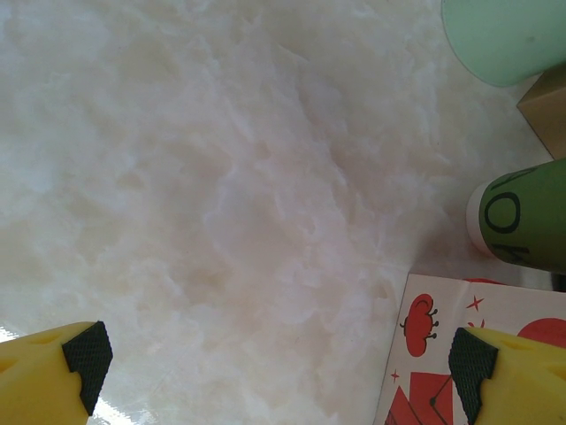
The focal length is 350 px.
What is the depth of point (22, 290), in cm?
17.2
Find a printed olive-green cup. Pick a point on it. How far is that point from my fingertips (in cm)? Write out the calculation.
Where the fingertips would meet: pixel (280, 342), depth ≈ 9.4 cm
Printed olive-green cup: pixel (516, 214), depth ≈ 21.5 cm
Ahead = object depth − fingertip depth = 21.5 − 9.4 = 12.1 cm
Right of the fingertips ≈ 14.8 cm
Down from the fingertips ≈ -3.5 cm
Total distance = √(ahead² + right² + down²) = √(12.1² + 14.8² + (-3.5)²) = 19.4 cm
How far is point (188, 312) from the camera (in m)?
0.20
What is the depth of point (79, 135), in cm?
18.4
